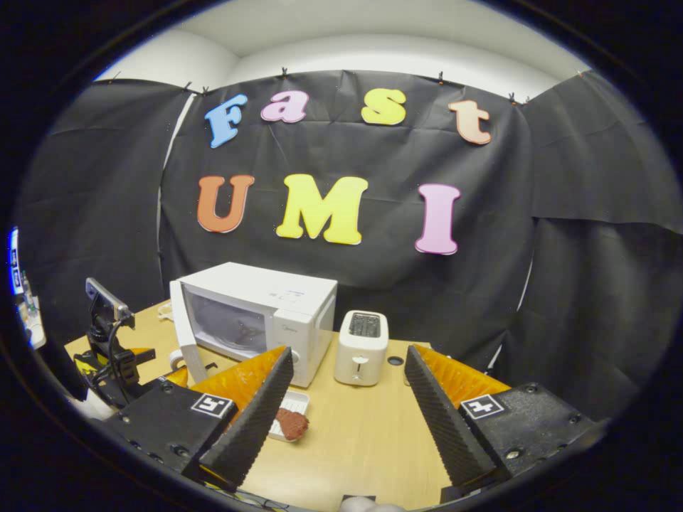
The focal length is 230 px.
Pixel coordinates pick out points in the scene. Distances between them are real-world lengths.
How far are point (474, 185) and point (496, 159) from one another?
0.194 m

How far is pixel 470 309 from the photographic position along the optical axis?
0.825 m

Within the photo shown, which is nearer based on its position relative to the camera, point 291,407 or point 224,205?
point 291,407

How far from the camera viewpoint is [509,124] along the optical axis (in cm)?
66.0

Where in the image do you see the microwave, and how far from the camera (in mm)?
[284,299], 529 mm

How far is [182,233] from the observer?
0.987 metres

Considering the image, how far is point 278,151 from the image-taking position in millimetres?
927

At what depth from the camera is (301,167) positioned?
92.8 cm

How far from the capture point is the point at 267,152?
0.920 metres

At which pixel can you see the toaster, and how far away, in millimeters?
(361, 349), 500 millimeters

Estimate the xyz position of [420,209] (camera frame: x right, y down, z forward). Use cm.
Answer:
(30.5, -20.8, 83.2)

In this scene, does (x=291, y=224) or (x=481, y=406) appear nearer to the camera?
(x=481, y=406)

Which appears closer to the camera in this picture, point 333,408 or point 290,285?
point 333,408

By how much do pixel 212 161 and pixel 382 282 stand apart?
1079 mm

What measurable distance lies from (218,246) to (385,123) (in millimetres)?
1004

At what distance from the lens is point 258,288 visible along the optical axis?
1.875 feet

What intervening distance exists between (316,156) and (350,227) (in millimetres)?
398

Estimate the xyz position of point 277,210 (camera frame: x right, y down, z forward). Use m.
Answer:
(-0.280, -0.229, 0.952)

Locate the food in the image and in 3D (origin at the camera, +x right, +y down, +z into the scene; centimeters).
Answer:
(292, 424), at (-9.6, 36.4, 31.1)

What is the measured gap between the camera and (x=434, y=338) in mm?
881
